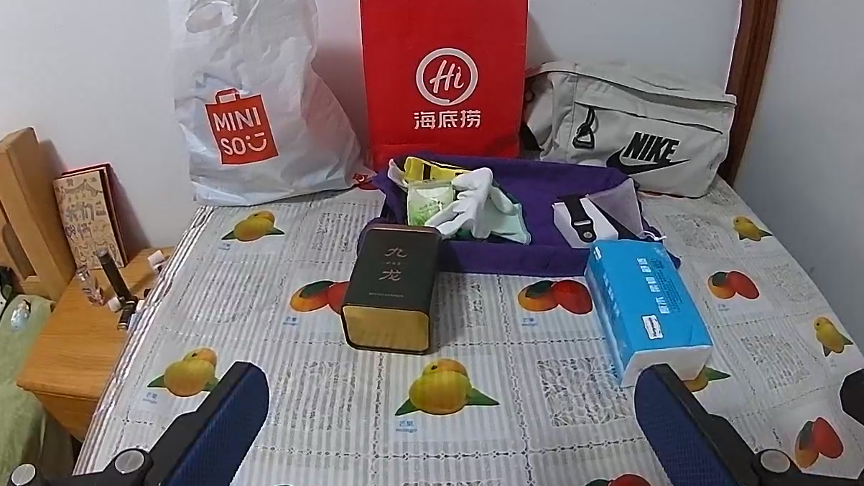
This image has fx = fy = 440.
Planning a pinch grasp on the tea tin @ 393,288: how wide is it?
0.077 m.
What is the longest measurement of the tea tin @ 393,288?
0.129 m.
